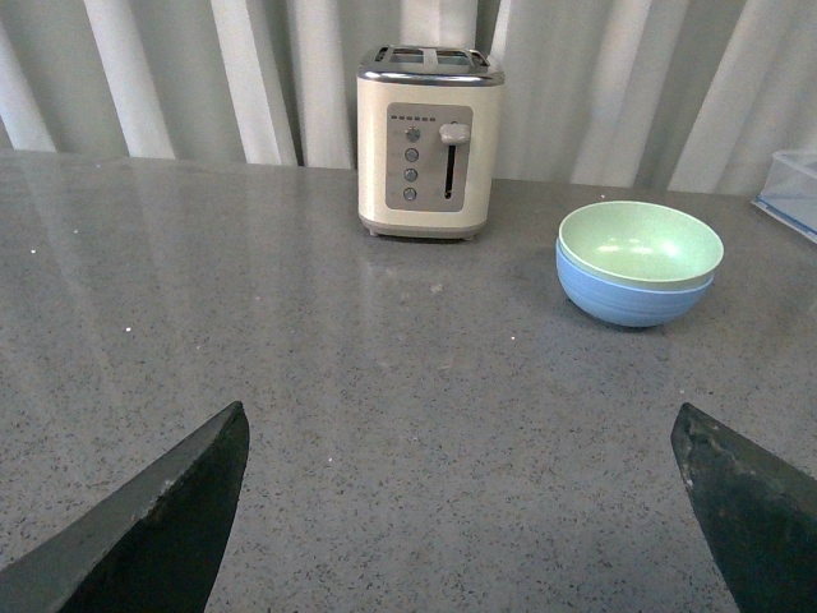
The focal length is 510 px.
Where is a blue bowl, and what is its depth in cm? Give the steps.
Location: (633, 307)
Edges: (558, 274), (691, 307)
Span in pixels = √((691 - 558)² + (307 - 274)²) = 137 px
Real span ≈ 11.0 cm
Distance = focal length · real span / span in pixels = 510 · 11.0 / 137 = 40.9 cm
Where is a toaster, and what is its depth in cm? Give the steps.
Location: (429, 101)
Edges: (359, 138), (496, 145)
Span in pixels = √((496 - 359)² + (145 - 138)²) = 137 px
Real span ≈ 14.0 cm
Distance = focal length · real span / span in pixels = 510 · 14.0 / 137 = 52.1 cm
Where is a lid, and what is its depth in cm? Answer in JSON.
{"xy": [375, 64], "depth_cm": 50.2}
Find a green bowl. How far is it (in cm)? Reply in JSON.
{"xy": [645, 245], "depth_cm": 49.9}
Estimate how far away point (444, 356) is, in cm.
40.9
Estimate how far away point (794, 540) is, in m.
0.07
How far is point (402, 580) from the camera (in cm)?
25.5
